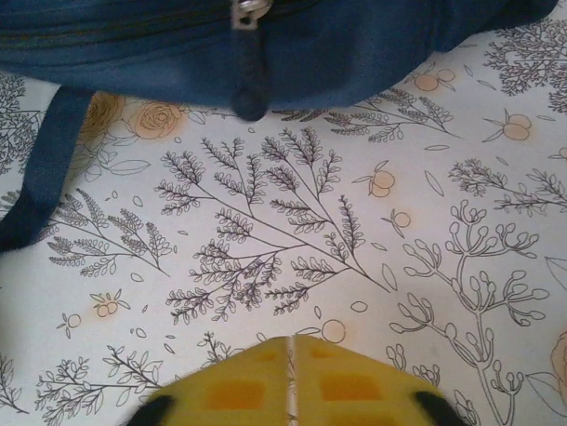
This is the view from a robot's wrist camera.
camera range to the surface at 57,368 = 5.7 inches
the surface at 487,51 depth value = 7.3 inches
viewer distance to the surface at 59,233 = 6.7 inches
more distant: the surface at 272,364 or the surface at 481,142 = the surface at 481,142
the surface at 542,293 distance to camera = 5.4 inches
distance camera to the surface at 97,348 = 5.8 inches
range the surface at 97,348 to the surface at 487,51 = 9.1 inches
